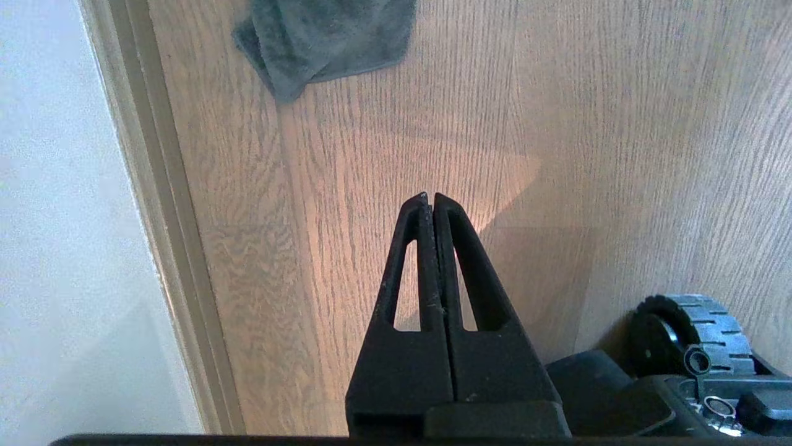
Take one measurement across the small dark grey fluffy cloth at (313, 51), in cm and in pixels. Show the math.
True span ≈ 16.5 cm
Endpoints: (242, 51), (405, 51)
Apparent span = 405 − 242 = 163 px
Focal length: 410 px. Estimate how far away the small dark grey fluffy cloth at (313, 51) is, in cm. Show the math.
Distance from the camera = focal length × true span / apparent span = 410 × 16.5 / 163 = 41.5 cm
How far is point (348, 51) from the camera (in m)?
0.411
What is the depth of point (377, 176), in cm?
47.0
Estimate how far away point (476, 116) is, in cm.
44.2
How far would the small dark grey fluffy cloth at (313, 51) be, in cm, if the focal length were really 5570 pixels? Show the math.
Distance from the camera = focal length × true span / apparent span = 5570 × 16.5 / 163 = 563.8 cm
